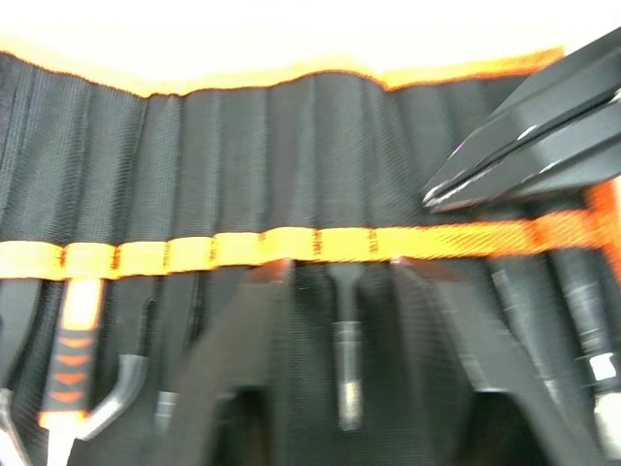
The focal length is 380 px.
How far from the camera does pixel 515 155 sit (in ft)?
0.34

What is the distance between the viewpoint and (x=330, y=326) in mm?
102

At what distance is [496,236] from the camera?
109mm

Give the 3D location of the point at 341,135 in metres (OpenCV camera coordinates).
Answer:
(0.010, -0.031, 0.121)

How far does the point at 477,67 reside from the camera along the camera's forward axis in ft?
0.46

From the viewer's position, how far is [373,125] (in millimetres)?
125

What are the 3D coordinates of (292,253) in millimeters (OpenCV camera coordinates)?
(-5, 6, 107)

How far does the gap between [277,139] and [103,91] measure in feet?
0.21

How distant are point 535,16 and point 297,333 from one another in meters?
0.15

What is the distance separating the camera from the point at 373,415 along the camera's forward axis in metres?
0.09

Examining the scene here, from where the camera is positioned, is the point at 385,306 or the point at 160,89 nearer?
the point at 385,306

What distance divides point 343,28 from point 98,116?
0.319 ft

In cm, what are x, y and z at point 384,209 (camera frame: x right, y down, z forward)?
(2.2, -0.7, 11.3)

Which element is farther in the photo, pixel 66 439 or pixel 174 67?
pixel 174 67

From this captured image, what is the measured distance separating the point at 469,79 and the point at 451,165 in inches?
1.82

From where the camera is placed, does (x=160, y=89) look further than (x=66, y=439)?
Yes

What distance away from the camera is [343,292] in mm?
104

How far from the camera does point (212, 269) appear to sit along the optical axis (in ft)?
0.35

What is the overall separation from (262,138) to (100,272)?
0.06 m

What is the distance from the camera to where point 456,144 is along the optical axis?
0.12 metres
